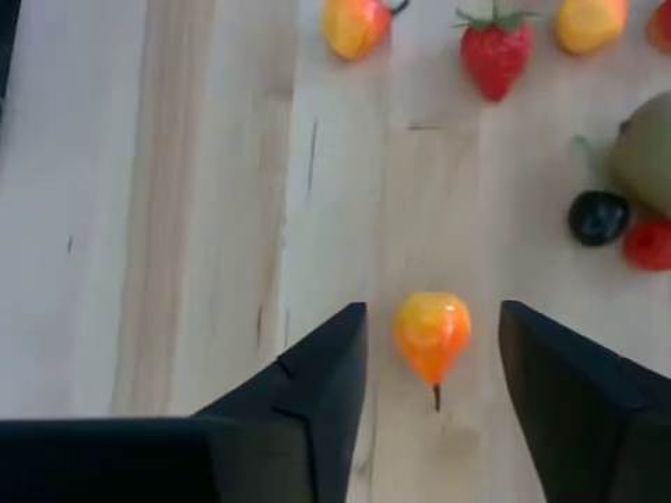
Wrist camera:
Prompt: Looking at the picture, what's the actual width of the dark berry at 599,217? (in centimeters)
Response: Approximately 2.4 centimeters.

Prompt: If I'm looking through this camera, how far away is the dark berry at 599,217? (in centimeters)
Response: That's 18.9 centimeters.

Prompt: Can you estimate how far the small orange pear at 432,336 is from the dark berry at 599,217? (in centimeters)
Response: The distance is about 8.6 centimeters.

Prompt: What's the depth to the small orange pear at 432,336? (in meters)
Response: 0.175 meters.

